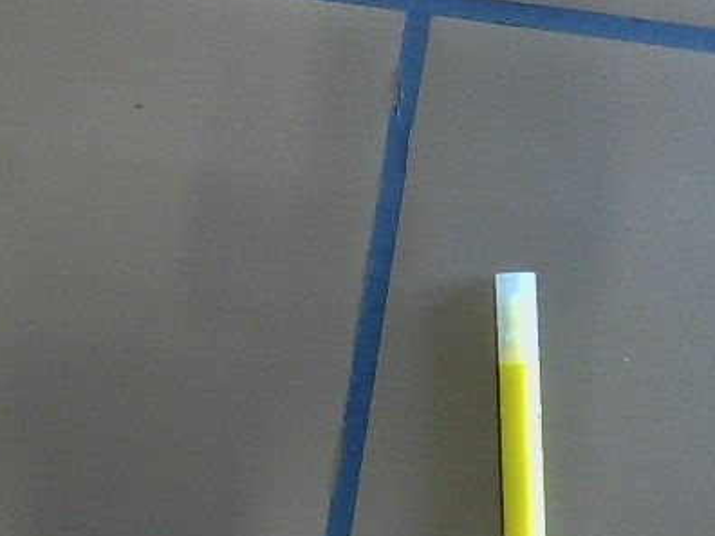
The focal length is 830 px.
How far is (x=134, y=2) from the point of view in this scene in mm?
348

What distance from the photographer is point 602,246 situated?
1.140ft

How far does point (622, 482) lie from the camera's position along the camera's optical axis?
1.124 feet

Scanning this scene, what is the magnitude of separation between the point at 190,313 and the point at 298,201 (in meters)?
0.065

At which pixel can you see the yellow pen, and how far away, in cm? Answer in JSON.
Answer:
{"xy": [522, 453], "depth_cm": 33.3}

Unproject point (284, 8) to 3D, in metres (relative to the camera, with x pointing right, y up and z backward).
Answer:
(-0.031, 0.109, -0.349)

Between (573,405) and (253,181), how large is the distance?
15.8 cm

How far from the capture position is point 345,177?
1.135ft

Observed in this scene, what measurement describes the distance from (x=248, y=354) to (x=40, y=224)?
4.06 inches

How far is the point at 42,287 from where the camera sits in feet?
1.115

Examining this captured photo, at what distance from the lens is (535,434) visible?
334 millimetres

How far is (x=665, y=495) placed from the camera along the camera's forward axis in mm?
343

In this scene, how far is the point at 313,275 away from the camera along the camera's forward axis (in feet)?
1.127

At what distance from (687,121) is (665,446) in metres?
0.132

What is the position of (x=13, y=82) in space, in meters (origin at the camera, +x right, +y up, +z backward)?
(-0.146, 0.079, -0.344)
